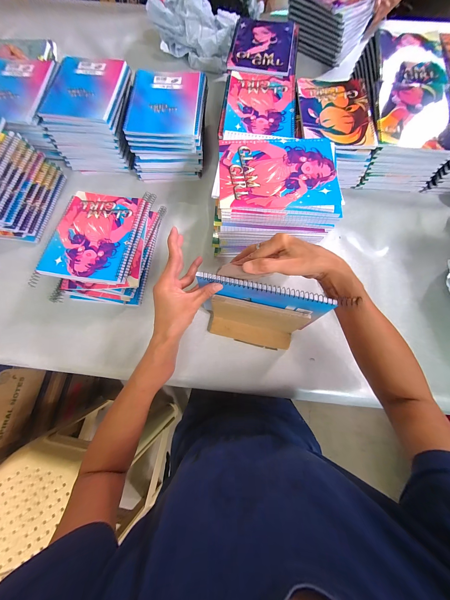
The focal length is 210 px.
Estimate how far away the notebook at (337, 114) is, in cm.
44.2
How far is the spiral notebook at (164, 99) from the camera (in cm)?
45.4
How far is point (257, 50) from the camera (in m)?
0.502
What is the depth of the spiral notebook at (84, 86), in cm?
47.6
